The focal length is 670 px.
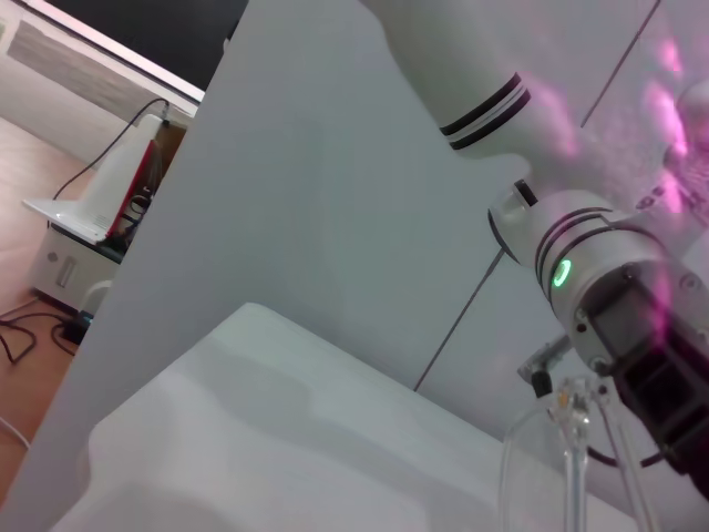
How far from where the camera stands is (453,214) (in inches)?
28.19

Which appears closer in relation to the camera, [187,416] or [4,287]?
[187,416]

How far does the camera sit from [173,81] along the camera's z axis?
4.56 metres

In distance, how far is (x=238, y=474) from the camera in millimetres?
407

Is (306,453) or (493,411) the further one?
(493,411)

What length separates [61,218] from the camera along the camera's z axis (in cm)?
190.1

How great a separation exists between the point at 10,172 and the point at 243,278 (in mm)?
2359

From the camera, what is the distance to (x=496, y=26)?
0.68 meters

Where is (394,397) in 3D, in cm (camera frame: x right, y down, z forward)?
(3.3, 13.0, 67.8)

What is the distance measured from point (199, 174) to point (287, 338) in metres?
0.22

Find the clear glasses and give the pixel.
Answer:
(572, 438)

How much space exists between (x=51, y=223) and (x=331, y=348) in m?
1.47

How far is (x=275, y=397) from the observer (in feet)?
1.74

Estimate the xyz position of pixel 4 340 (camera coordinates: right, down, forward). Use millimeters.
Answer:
(-899, 182, 1706)

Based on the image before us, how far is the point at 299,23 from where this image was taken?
700 millimetres

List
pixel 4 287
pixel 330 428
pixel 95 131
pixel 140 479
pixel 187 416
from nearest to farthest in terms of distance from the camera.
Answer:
1. pixel 140 479
2. pixel 187 416
3. pixel 330 428
4. pixel 4 287
5. pixel 95 131

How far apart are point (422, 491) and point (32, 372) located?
1.42 meters

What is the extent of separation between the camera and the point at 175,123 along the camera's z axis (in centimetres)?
186.4
